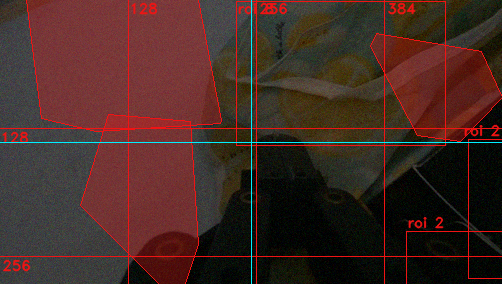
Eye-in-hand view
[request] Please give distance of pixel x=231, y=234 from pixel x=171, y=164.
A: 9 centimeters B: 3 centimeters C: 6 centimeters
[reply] A: 9 centimeters
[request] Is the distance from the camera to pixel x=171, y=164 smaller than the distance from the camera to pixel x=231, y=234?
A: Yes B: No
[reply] B: No
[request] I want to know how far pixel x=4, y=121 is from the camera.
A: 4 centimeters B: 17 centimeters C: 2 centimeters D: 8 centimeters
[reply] B: 17 centimeters
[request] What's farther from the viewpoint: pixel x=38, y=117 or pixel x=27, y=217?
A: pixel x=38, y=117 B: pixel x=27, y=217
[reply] A: pixel x=38, y=117
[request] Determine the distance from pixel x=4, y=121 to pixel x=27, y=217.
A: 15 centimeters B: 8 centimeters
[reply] B: 8 centimeters
